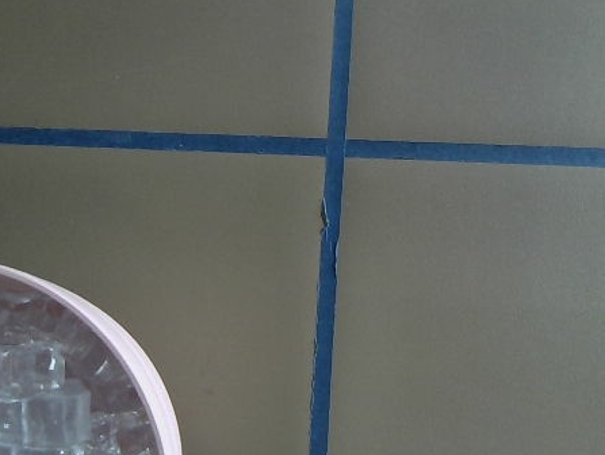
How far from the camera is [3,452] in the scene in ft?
0.987

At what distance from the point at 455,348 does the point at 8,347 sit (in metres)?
0.230

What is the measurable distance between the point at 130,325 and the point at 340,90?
0.585 ft

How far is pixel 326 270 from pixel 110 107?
0.156 m

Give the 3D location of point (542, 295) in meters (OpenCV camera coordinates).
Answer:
(0.130, 0.037, 0.332)

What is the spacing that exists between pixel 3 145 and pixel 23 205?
1.46 inches

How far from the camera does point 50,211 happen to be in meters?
0.369

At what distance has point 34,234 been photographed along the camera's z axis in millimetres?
369

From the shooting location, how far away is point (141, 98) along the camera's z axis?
0.365 meters

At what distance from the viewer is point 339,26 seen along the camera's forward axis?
0.353 meters

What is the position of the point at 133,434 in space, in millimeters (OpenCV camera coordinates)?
(-80, 98, 298)

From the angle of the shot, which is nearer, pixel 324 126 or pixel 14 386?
pixel 14 386

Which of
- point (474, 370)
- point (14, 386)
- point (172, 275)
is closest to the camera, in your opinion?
point (14, 386)

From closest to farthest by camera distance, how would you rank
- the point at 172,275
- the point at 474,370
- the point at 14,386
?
the point at 14,386 → the point at 474,370 → the point at 172,275

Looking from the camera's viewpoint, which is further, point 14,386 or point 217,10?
point 217,10

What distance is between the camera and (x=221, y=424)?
349 millimetres

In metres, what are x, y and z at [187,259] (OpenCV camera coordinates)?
(-0.065, 0.018, 0.357)

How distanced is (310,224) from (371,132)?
0.201ft

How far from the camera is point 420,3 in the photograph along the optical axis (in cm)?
34.8

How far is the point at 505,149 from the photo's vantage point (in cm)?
33.9

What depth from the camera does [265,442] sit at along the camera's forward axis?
346mm

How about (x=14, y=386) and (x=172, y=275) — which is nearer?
(x=14, y=386)

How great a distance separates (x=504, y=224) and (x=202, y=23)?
20.3 centimetres
